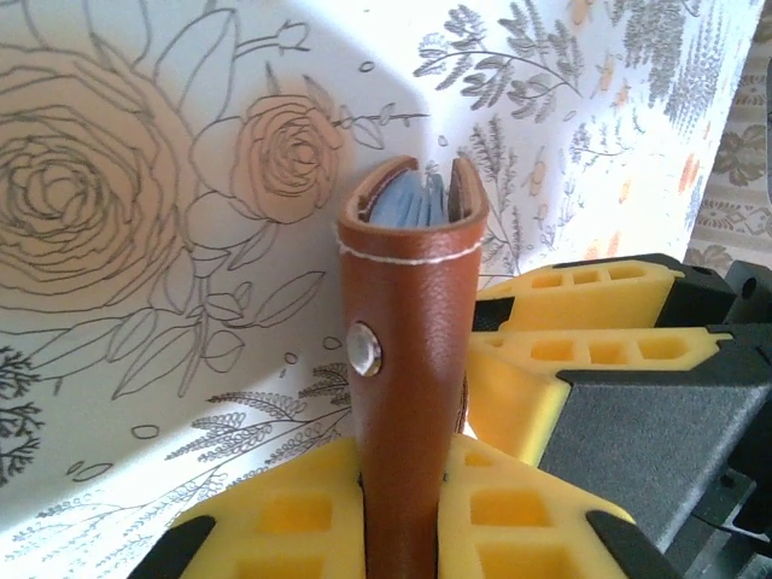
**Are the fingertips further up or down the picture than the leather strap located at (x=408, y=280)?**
Down.

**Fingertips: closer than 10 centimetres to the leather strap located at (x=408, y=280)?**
Yes.

